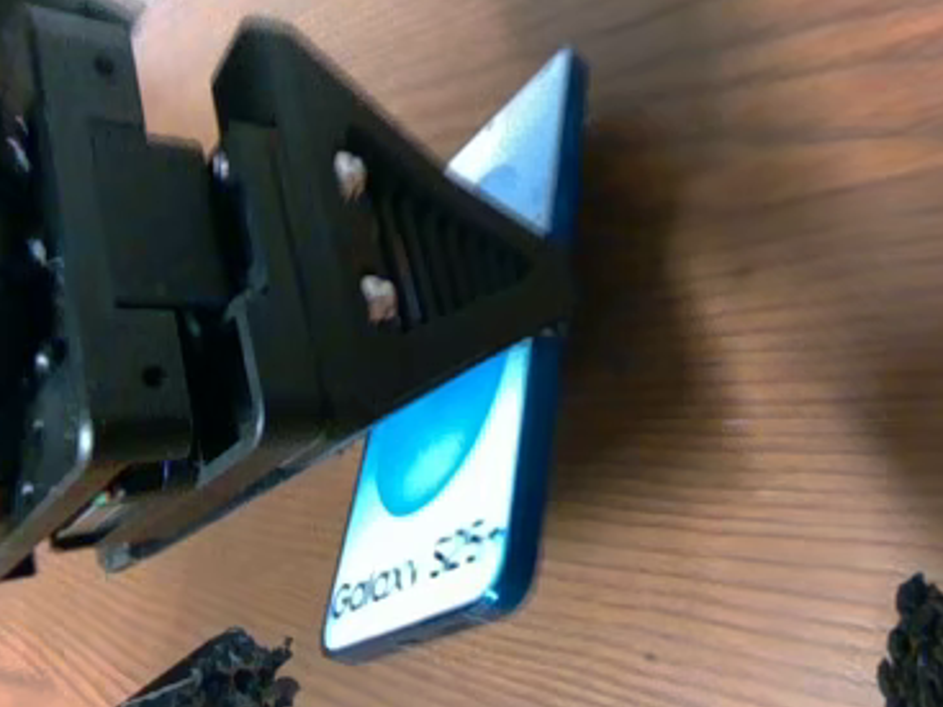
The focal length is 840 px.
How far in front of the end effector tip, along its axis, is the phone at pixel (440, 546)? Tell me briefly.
That'd be 5.9 cm.

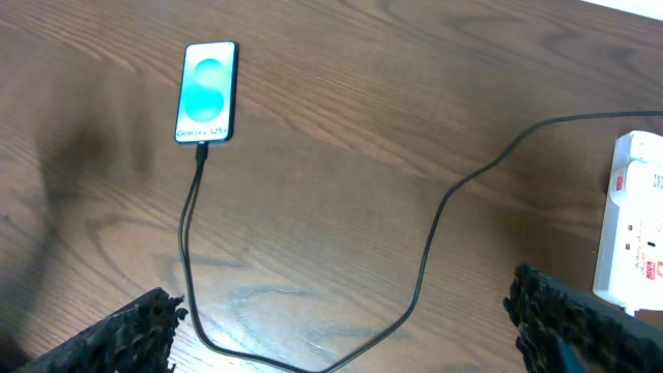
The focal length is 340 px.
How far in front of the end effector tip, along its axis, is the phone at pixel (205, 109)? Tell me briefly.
That'd be 37.9 cm.

